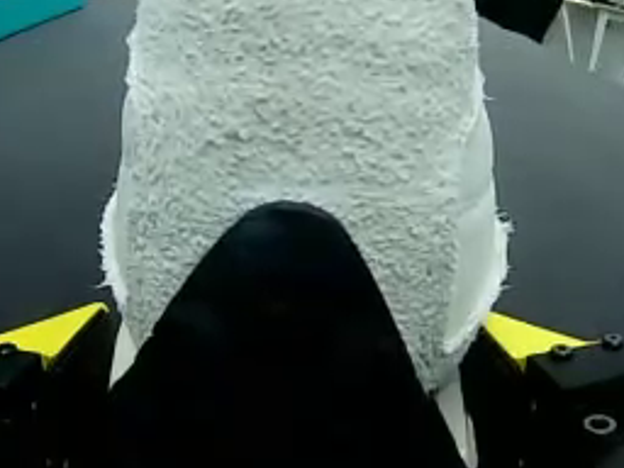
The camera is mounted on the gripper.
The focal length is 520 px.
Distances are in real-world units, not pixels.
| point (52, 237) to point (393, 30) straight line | 6 inches |
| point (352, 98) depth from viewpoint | 3 inches |
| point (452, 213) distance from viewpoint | 3 inches |
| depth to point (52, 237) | 7 inches |
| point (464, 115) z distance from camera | 3 inches |
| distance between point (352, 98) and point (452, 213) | 1 inch |
